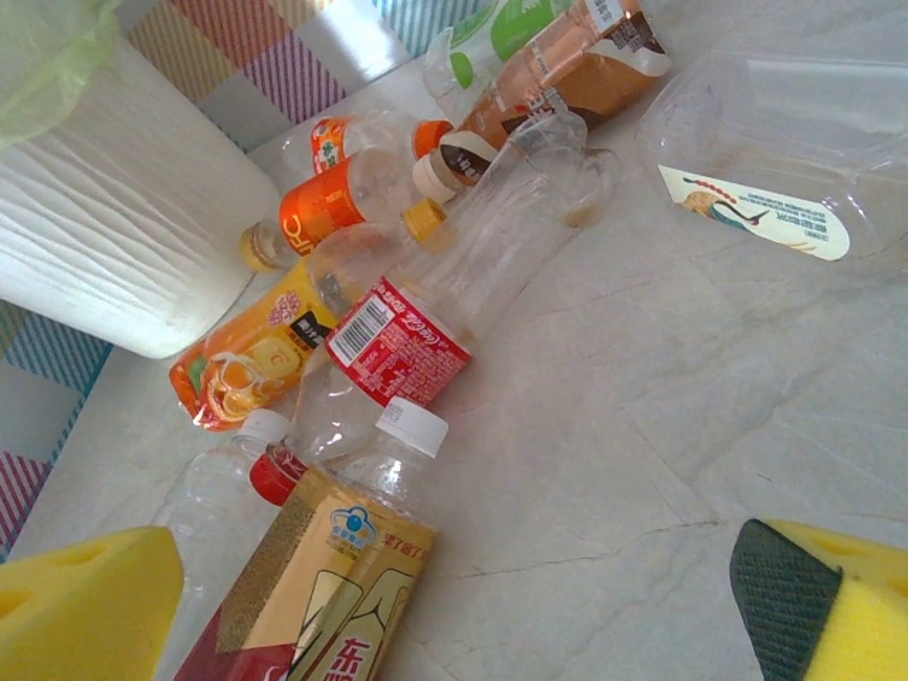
Q: If they were matching objects, which would take up fewer pixels in this wrist-camera shot, the white cap near (405, 419) or the red cap near (430, 131)?
A: the red cap
Q: Using top-left origin pixel coordinates, which of the white cap near (405, 419) or the red cap near (430, 131) has the maximum vertical coordinate?
A: the white cap
Q: If a function returns true when its first argument is nearer the camera, does `check(the white cap near (405, 419), the red cap near (430, 131))` return true?
A: yes
